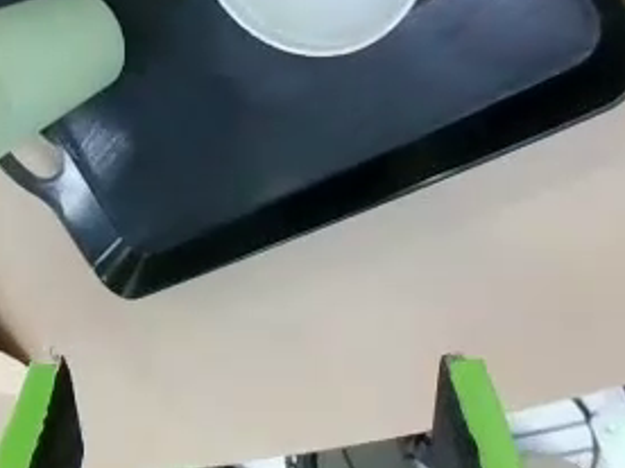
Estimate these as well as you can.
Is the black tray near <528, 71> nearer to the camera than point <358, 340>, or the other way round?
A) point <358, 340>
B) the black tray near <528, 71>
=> B)
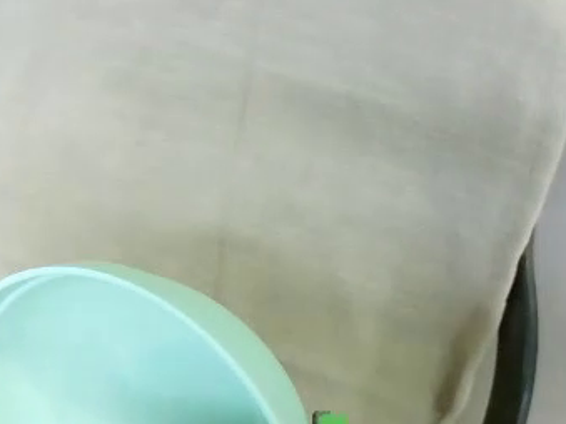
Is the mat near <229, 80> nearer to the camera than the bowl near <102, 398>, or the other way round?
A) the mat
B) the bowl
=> B)
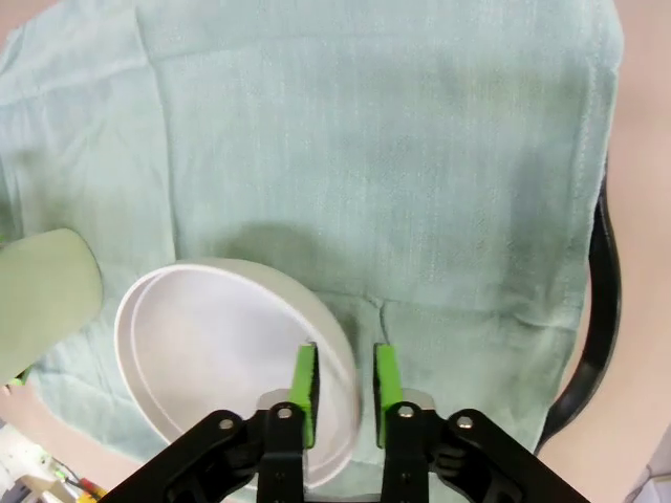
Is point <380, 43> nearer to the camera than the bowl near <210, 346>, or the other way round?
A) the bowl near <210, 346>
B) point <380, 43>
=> B)
